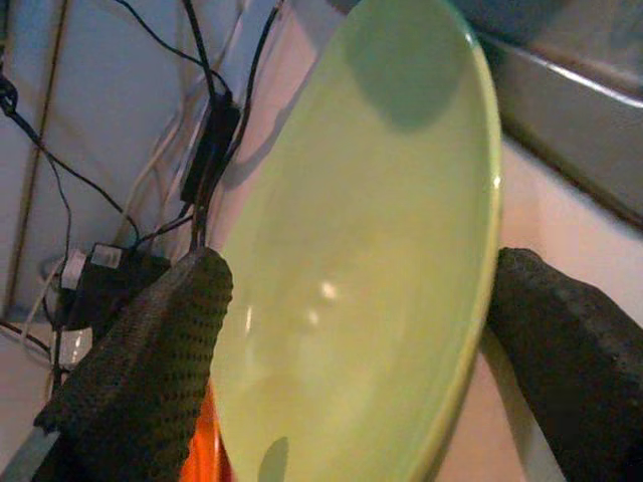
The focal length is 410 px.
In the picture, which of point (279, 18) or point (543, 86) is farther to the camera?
point (279, 18)

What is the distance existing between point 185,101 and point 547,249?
0.482 m

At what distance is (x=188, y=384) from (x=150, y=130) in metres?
0.498

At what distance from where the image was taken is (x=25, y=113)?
0.455 metres

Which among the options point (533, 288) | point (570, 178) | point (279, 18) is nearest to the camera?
point (533, 288)

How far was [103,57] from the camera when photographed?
436 mm

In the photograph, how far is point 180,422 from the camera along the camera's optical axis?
73mm

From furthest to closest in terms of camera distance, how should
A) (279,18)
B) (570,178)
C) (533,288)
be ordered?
(279,18) > (570,178) > (533,288)

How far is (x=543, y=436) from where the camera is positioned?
0.085 meters

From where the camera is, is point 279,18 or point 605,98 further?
point 279,18

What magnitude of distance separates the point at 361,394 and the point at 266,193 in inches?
6.18

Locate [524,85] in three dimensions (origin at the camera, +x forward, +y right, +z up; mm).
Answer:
(117, 58, 46)

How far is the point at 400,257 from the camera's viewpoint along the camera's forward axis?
132mm

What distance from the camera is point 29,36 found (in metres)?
0.410

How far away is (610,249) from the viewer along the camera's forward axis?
0.287ft

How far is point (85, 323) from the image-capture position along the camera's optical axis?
52.7 cm

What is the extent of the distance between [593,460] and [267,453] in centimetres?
11.9

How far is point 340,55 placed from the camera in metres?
0.201

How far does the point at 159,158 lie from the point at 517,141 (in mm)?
502

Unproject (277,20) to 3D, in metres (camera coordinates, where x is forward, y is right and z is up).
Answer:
(0.432, -0.052, 0.241)

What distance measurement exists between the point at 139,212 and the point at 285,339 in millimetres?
472

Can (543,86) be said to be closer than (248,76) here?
Yes

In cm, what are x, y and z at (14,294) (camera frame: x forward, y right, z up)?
(63.0, -49.3, -8.2)
